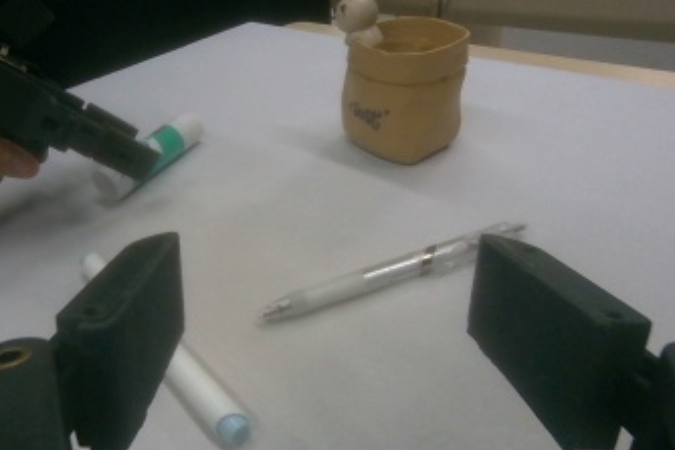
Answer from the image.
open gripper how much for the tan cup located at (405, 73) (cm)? The tan cup located at (405, 73) is approximately 8 centimeters in width.
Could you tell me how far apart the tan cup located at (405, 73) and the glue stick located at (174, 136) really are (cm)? Measured point to point, the tan cup located at (405, 73) and the glue stick located at (174, 136) are 18 centimeters apart.
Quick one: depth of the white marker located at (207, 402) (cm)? Looking through the camera, the white marker located at (207, 402) is about 17 centimeters away.
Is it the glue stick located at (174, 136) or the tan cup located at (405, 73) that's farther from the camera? Of the glue stick located at (174, 136) and the tan cup located at (405, 73), the more distant from the viewpoint is the glue stick.
